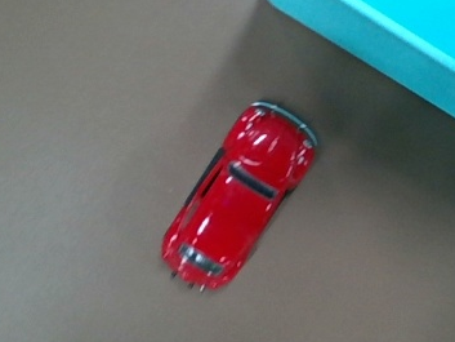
Q1. the glossy red toy at 263,158 broader than 10 centimetres
A1. no

Q2. The glossy red toy at 263,158 length?
A2. Looks like 11.2 centimetres.

